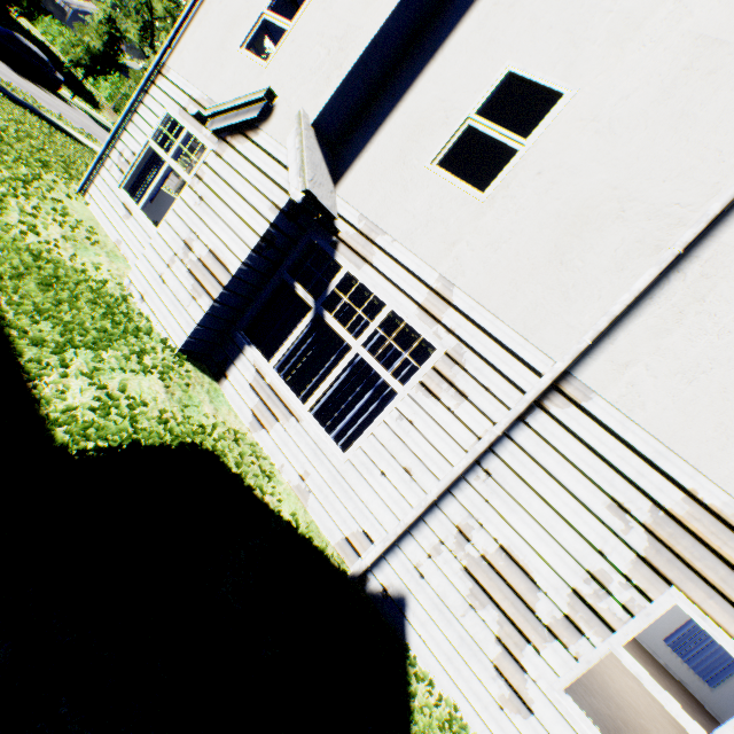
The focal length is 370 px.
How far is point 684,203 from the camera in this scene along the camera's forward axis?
12.1ft

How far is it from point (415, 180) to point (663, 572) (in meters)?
5.14

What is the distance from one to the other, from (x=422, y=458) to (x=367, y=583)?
5.51ft

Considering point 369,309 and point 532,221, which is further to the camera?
point 369,309

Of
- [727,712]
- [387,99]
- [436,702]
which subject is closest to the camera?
[436,702]

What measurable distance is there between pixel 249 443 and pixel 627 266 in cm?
507

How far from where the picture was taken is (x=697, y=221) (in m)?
3.53

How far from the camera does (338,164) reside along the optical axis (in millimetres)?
5559

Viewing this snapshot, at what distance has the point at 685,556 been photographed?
3.32 metres

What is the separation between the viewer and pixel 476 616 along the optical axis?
395 centimetres

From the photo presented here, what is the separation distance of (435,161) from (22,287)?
5.27m

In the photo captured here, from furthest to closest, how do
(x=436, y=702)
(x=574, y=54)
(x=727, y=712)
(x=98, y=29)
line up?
(x=98, y=29), (x=727, y=712), (x=574, y=54), (x=436, y=702)

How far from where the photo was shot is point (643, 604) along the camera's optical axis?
339 centimetres

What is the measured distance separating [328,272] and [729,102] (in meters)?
4.81

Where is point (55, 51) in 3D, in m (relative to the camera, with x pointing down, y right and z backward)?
(-35.00, -34.49, -40.66)

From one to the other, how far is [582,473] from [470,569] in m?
1.58

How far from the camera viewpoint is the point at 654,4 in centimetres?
407

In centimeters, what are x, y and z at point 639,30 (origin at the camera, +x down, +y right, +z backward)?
(-375, 304, -409)

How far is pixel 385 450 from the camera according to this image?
15.2 feet

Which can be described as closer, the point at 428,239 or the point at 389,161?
the point at 428,239

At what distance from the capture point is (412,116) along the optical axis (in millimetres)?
5145

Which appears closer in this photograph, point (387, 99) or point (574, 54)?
point (574, 54)

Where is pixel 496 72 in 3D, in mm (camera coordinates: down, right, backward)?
(-3786, 1660, -4723)
